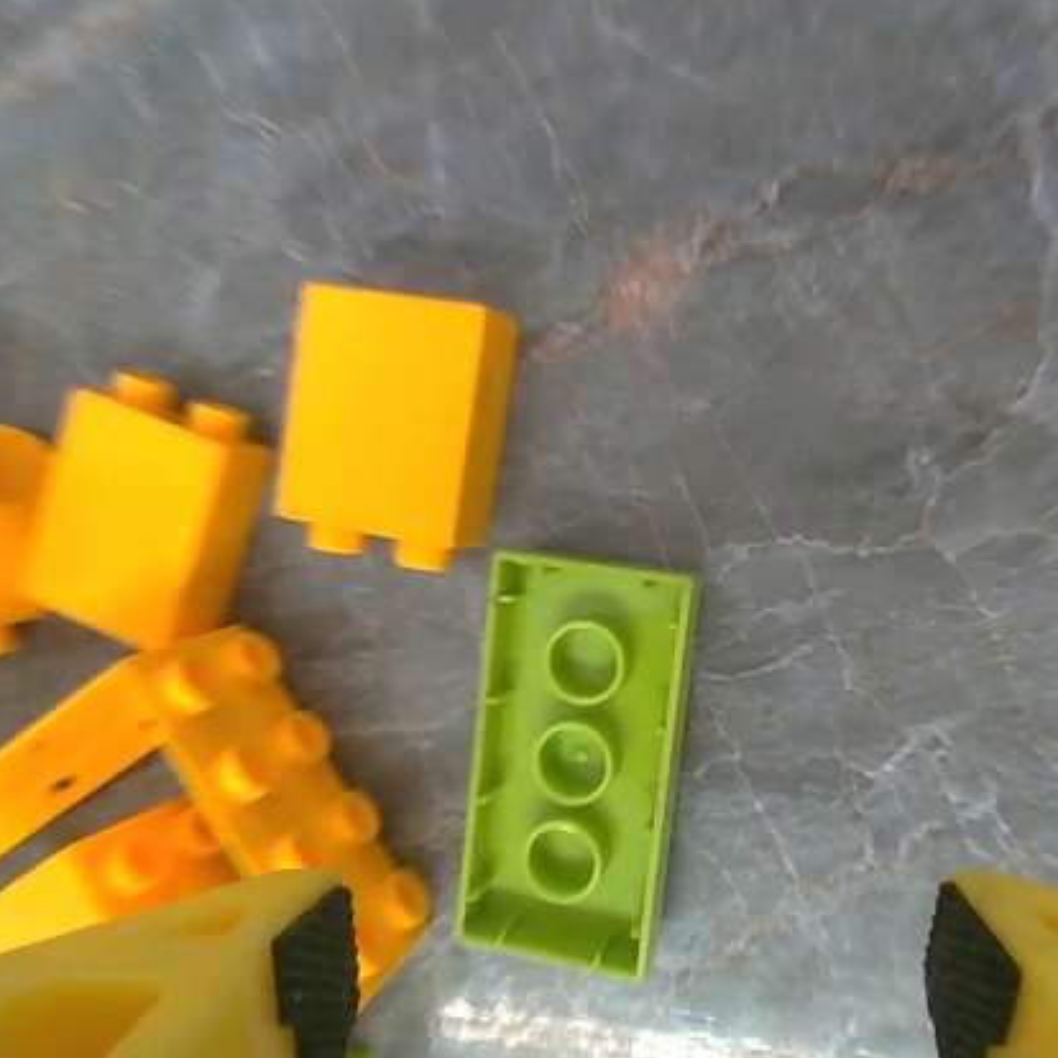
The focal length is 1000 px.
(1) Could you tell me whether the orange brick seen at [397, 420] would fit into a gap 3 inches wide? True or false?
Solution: true
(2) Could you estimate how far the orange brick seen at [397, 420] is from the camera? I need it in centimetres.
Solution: 15.7 centimetres
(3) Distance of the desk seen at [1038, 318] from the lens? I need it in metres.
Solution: 0.149 metres
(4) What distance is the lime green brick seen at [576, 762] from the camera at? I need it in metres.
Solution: 0.162 metres
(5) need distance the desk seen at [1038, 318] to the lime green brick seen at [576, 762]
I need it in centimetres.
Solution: 10.0 centimetres
